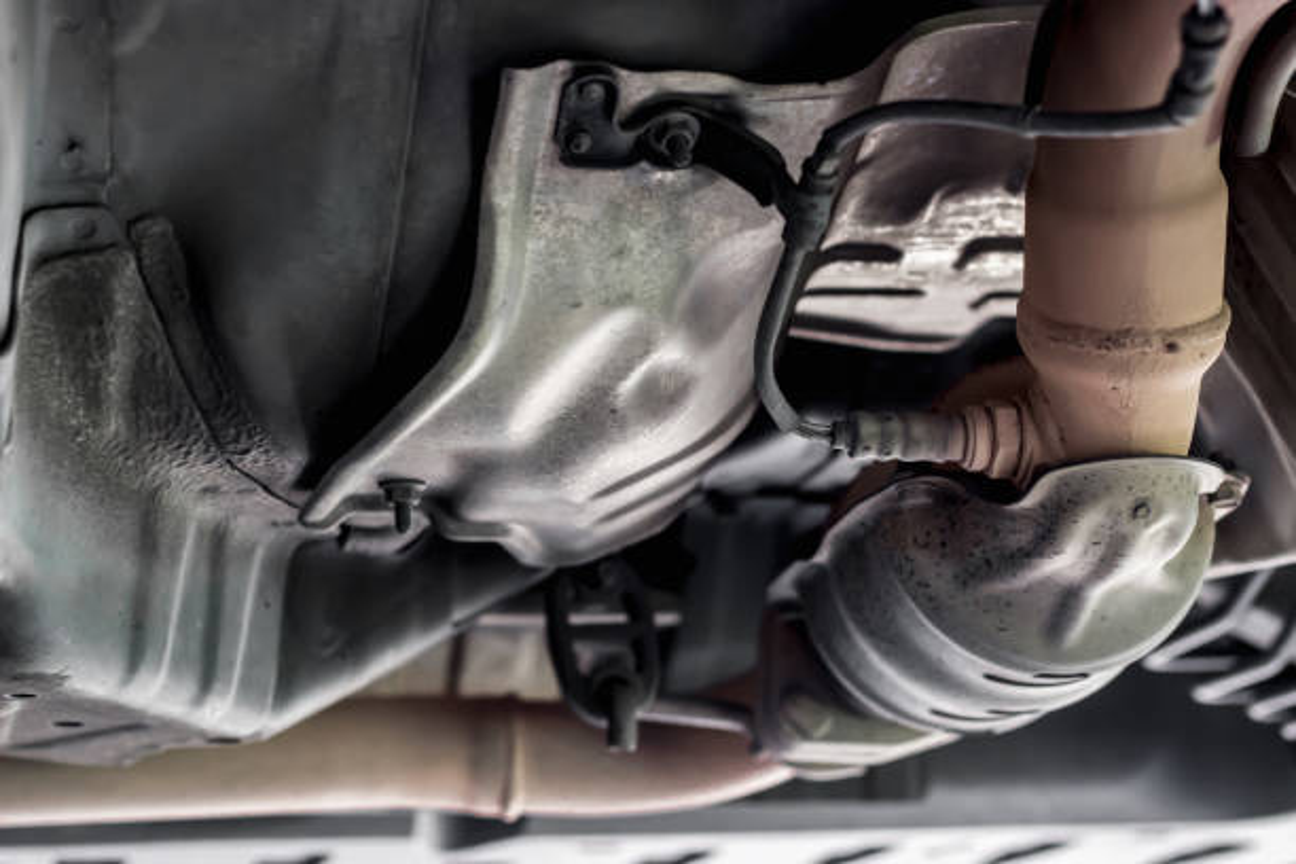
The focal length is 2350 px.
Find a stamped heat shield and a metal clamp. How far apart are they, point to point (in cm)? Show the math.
Stamped heat shield: at (615, 312), depth ≈ 112.0 cm
Metal clamp: at (666, 136), depth ≈ 106.6 cm
Gap in the image plane ≈ 8.1 cm
Depth gap = 112.0 - 106.6 = 5.4 cm
Distance = √(gap in the image plane² + depth gap²) = √(8.1² + 5.4²) = 9.7 cm
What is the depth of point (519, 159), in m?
1.07
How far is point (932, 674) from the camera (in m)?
1.24
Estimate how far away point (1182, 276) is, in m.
1.01
